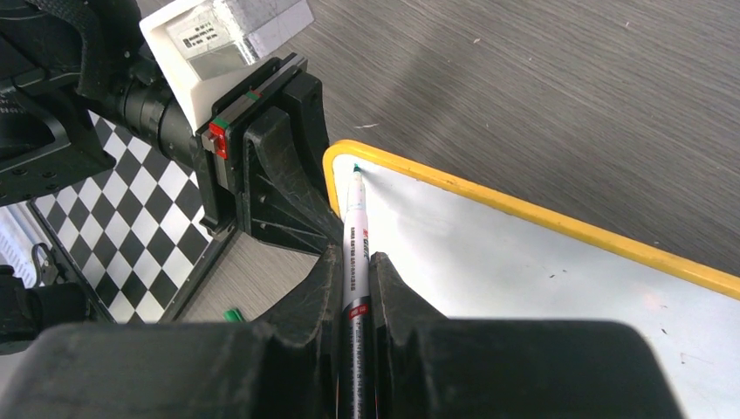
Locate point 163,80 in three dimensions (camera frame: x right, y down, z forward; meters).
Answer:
(-0.109, -0.072, 0.202)

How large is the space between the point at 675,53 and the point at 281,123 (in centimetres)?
29.4

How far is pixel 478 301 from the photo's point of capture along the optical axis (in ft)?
0.691

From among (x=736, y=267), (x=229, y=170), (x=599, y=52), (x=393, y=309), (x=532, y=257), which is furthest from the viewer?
(x=599, y=52)

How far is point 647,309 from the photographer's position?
0.150m

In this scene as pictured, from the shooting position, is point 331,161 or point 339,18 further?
point 339,18

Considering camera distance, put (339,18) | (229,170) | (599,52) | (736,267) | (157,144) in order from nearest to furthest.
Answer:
(229,170) → (157,144) → (736,267) → (599,52) → (339,18)

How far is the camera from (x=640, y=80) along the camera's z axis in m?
0.282

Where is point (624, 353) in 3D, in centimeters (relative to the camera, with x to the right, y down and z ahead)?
(2.3, 1.2, 3.3)

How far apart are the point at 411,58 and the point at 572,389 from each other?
0.359 meters

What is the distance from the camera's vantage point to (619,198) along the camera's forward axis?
286mm

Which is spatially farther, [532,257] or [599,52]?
[599,52]

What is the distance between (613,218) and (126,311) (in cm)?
53.0

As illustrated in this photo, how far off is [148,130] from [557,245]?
215 millimetres

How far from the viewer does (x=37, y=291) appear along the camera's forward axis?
0.458 m

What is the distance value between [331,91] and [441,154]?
132 millimetres

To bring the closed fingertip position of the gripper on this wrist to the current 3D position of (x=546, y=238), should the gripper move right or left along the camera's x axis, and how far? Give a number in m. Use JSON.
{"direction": "right", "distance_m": 0.077}

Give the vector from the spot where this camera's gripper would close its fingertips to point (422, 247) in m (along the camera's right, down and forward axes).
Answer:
(0.034, 0.000, 0.055)

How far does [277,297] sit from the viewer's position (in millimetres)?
403

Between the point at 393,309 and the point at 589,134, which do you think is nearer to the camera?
the point at 393,309

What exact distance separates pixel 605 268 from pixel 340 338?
0.110 metres

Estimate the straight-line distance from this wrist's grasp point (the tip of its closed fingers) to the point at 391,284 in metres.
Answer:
0.043

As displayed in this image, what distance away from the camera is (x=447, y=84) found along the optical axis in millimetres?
338

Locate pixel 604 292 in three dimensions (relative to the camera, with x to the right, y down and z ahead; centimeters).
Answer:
(10.0, 3.3, 15.6)

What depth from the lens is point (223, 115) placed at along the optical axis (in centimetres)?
17.1

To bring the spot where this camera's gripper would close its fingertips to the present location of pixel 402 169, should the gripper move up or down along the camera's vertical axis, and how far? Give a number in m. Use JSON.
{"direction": "up", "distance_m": 0.038}

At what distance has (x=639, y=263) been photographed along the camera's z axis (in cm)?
13.8
